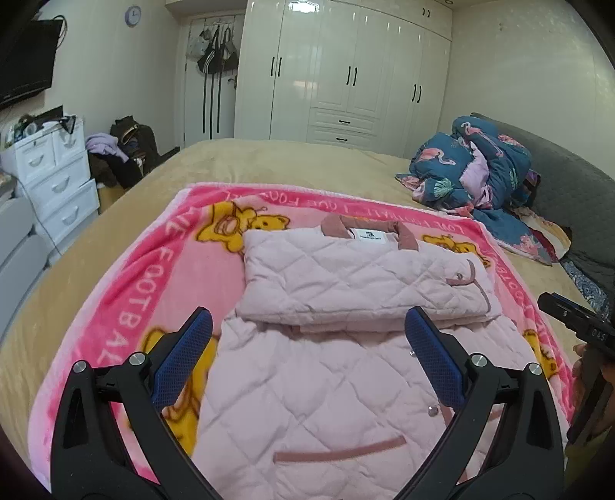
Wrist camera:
<question>is the surface at column 398, row 287 nearer to camera compared to the tan bed at column 269, row 162</question>
<answer>yes</answer>
<question>Determine the distance from the tan bed at column 269, row 162 to the surface at column 357, row 131. In centimeters, please. Spell it out.</question>
<answer>one hundred seventy-five centimetres</answer>
<question>The surface at column 357, row 131 — depth? In centimeters, please. Spell it out.</question>
<answer>two hundred forty-one centimetres</answer>
<question>From the camera, how far is the surface at column 193, row 124? In centimeters, please. Spell it out.</question>
<answer>two hundred sixty-seven centimetres</answer>
<question>what depth is the surface at column 346, row 108 at
In centimeters, please. Spell it out.</question>
<answer>two hundred twenty-four centimetres</answer>
